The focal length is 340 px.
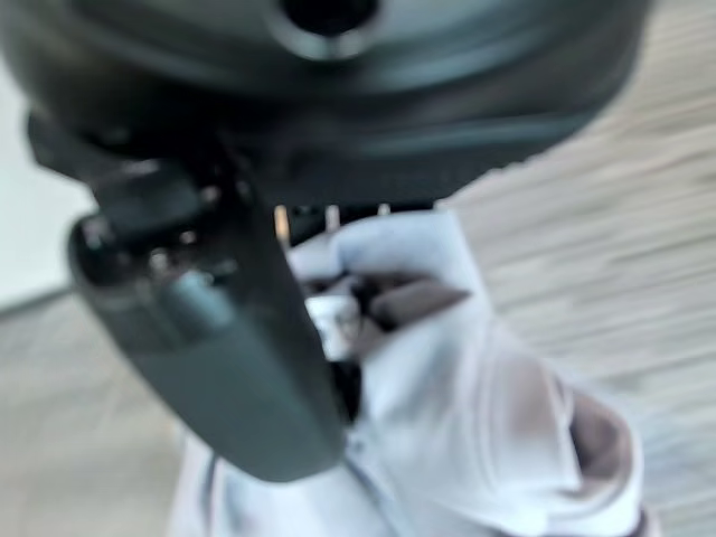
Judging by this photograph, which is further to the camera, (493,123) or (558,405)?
(558,405)

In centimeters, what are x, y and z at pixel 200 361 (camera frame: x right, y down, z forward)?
(-2.9, 1.5, 6.4)

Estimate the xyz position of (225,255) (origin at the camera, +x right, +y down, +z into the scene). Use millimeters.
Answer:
(-22, -4, 57)

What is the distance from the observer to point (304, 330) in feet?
0.238

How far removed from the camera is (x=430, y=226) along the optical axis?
0.110 meters

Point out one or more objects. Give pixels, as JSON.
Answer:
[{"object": "grey striped floor", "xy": [628, 158]}]

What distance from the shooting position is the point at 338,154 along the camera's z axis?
0.060 meters

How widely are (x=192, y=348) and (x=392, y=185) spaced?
1.94 inches

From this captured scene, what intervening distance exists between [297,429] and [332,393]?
12mm

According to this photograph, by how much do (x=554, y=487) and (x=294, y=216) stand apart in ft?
0.361

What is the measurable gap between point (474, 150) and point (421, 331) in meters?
0.053

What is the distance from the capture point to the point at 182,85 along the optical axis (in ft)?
0.164

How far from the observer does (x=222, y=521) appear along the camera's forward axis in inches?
4.04

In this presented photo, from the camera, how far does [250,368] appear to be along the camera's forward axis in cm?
6.7

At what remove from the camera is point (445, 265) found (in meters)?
0.111

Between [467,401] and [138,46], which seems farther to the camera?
[467,401]

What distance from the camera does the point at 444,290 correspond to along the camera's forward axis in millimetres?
105

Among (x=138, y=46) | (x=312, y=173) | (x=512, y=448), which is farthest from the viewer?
(x=512, y=448)
